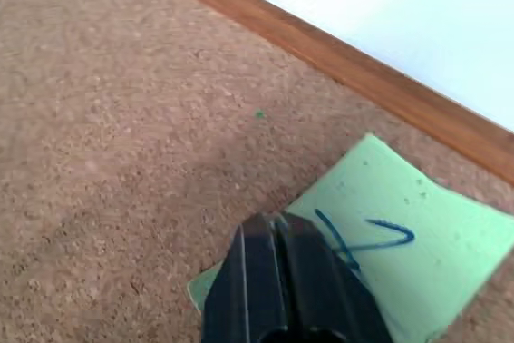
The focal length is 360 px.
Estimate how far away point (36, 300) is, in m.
0.10
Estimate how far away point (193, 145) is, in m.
0.12
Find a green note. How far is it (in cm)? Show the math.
Pixel: (412, 254)
Endpoints: (321, 179), (470, 300)
Apparent span = √((470 - 321)² + (300 - 179)²) = 192 px
Actual span ≈ 5.1 cm
Depth = focal length × actual span / apparent span = 360 × 5.1 / 192 = 9.6 cm
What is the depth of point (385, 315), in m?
0.09
